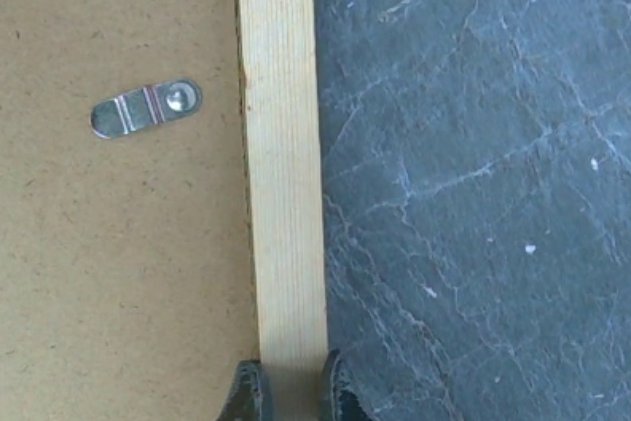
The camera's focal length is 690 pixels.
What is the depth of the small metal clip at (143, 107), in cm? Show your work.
Actual span ≈ 2.3 cm
Edge pixels: (91, 123), (199, 91)
Span in pixels = √((199 - 91)² + (123 - 91)²) = 113 px
Distance = focal length × actual span / span in pixels = 690 × 2.3 / 113 = 14.0 cm
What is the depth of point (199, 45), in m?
0.14
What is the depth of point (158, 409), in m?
0.15
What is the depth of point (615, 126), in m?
0.17
